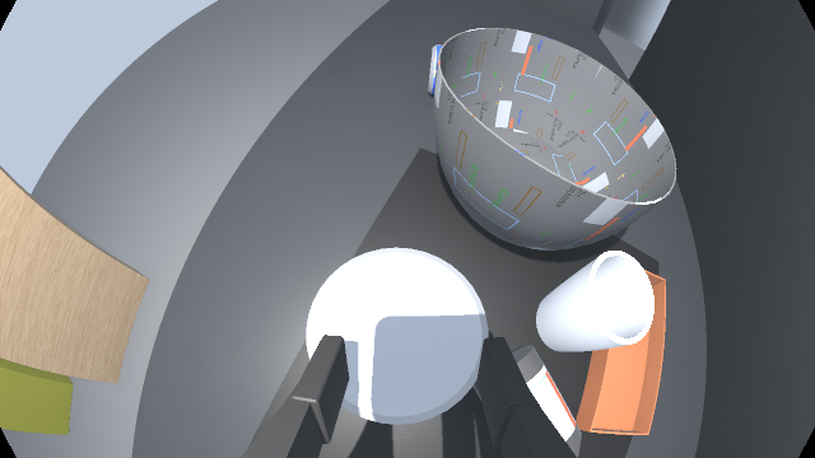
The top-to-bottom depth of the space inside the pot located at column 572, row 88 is 0.117 m.
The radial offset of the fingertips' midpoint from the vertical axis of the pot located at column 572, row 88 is 0.212 m.
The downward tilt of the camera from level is 62°.
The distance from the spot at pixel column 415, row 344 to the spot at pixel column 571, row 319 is 0.120 m.
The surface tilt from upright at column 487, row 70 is 8°.
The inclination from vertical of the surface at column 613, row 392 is 90°.
